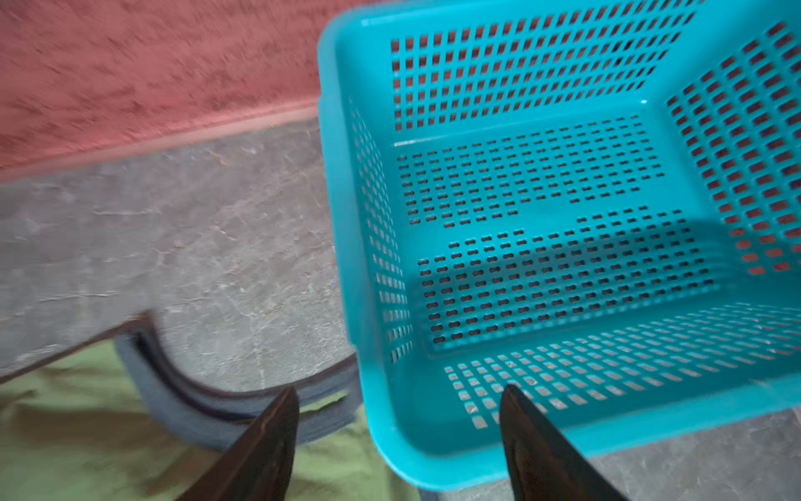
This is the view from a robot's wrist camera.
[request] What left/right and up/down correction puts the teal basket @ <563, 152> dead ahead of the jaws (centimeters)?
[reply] 17.0 cm to the right, then 3.9 cm up
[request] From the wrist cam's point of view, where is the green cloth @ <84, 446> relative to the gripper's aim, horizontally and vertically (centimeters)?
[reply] 23.8 cm to the left, then 14.0 cm down
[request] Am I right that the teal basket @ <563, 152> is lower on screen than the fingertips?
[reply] no
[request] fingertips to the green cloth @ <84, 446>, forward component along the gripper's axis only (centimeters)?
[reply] 6.9 cm
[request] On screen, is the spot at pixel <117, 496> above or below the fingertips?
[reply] below
